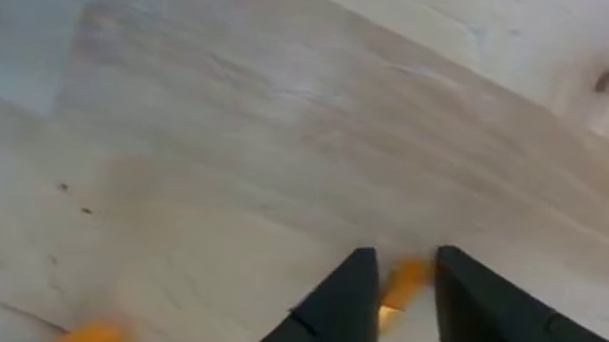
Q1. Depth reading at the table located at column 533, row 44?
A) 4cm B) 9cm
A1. B

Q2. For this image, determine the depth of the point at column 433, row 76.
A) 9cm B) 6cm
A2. A

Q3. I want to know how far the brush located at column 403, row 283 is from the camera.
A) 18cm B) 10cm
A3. B

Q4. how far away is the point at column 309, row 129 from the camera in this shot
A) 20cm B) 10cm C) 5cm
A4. B

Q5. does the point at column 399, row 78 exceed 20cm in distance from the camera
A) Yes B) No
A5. B

